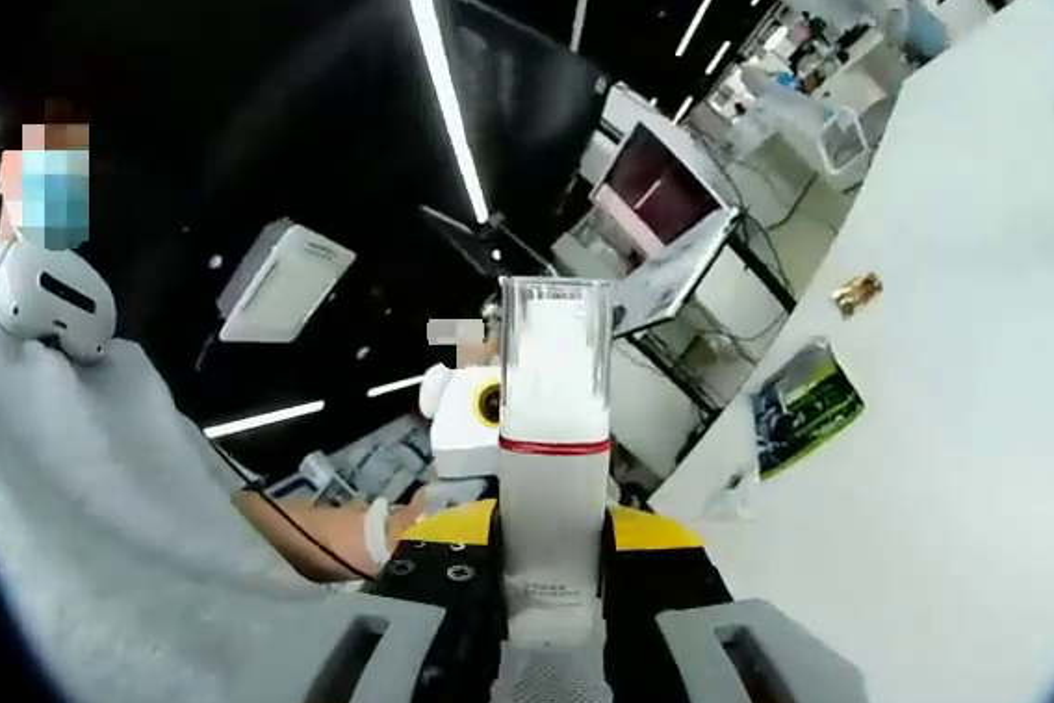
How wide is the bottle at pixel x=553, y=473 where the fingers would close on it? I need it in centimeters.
Approx. 2.7 cm

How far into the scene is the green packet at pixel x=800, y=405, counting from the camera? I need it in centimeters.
Approx. 32.1 cm

